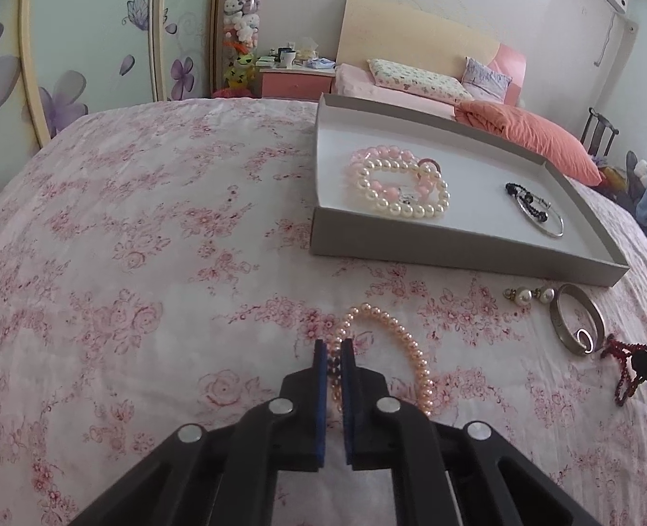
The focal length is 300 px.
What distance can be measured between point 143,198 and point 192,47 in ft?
5.952

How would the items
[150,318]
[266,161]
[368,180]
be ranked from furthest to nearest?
1. [266,161]
2. [368,180]
3. [150,318]

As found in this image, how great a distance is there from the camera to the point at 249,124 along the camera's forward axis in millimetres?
289

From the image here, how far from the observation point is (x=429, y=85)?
147.8 cm

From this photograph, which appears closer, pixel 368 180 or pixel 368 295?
pixel 368 295

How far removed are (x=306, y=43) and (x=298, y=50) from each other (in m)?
0.107

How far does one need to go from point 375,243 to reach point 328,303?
0.141ft

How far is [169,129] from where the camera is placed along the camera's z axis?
0.888ft

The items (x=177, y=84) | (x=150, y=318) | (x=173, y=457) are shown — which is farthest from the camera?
(x=177, y=84)

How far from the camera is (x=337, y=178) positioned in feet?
0.751

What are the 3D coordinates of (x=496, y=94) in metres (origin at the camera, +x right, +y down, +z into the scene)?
(1.290, -1.303, 1.678)

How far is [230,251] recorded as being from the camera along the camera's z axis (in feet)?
0.552

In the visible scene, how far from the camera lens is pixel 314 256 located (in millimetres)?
174

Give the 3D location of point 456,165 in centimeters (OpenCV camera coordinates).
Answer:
(14.4, -10.8, 28.5)

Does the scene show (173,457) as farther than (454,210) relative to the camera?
No

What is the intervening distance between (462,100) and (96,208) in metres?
1.962

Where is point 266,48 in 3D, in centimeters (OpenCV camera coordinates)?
(-42.1, -154.1, 166.5)

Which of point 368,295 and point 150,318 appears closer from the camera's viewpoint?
point 150,318

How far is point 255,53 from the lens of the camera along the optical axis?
1609 millimetres

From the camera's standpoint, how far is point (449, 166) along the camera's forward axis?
0.917 feet

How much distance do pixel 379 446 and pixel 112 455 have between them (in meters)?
0.117

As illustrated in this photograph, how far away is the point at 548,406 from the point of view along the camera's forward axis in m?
0.122

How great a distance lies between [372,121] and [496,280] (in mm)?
219
